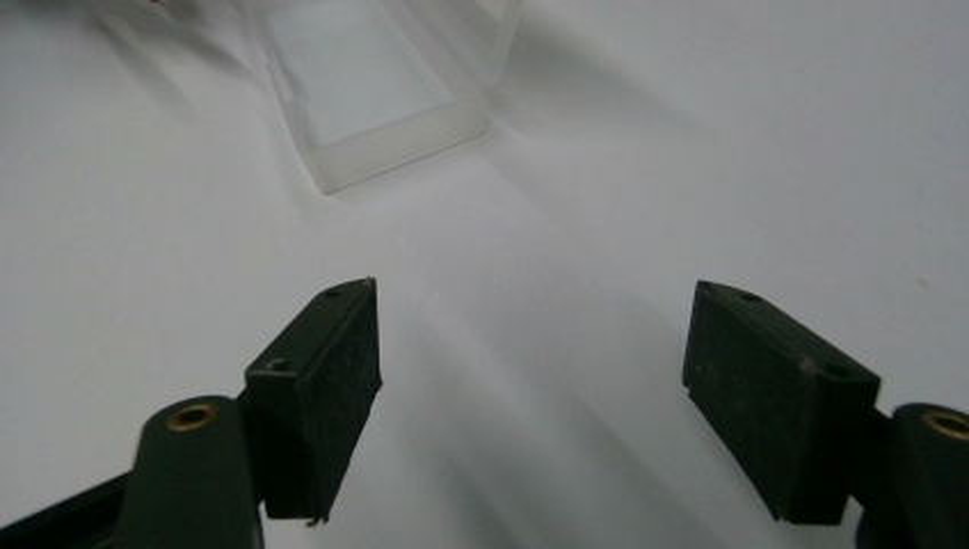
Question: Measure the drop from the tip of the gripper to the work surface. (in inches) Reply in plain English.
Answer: The fingertips are 1.2 inches off the work surface.

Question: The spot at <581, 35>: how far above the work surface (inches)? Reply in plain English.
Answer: Measured up from the work surface, the spot at <581, 35> is at 0.0 inches.

